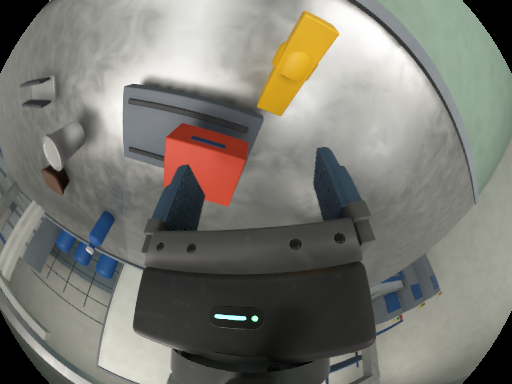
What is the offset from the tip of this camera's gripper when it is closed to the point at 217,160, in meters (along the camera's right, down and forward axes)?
(-0.038, -0.019, 0.041)

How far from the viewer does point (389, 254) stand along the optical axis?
58.1cm

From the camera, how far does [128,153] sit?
0.777 feet

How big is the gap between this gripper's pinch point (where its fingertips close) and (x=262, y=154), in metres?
0.16

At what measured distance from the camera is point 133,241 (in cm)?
51.7

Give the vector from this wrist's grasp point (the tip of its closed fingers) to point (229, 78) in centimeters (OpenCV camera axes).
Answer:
(-3.6, -14.7, 7.1)

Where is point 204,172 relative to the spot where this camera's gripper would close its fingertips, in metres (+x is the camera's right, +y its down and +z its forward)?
(-0.055, -0.008, 0.051)

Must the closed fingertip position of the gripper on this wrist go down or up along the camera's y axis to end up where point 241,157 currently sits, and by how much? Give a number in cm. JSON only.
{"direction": "up", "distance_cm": 2.2}

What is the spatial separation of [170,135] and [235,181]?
8.9 centimetres

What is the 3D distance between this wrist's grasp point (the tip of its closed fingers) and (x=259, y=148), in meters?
0.16

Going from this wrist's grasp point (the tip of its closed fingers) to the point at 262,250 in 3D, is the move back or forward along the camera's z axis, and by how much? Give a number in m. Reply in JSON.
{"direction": "back", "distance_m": 0.069}

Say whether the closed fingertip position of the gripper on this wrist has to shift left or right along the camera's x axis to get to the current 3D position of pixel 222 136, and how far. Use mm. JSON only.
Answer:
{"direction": "left", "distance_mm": 38}

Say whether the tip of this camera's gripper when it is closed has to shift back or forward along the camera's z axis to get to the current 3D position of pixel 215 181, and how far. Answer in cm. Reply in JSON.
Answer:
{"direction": "forward", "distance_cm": 5.9}

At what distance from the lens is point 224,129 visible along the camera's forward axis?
0.22 meters

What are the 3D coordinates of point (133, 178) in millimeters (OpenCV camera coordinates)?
(-282, -31, 320)

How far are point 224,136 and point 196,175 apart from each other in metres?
0.06

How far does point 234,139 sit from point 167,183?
10.0cm

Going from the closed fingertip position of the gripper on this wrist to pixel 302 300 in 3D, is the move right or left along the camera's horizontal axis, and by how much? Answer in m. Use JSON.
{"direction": "right", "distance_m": 0.017}

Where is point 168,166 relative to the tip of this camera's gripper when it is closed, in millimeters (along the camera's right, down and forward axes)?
(-99, -15, 45)

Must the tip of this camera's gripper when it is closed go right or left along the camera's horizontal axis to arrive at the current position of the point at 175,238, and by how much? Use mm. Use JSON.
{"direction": "left", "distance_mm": 36}
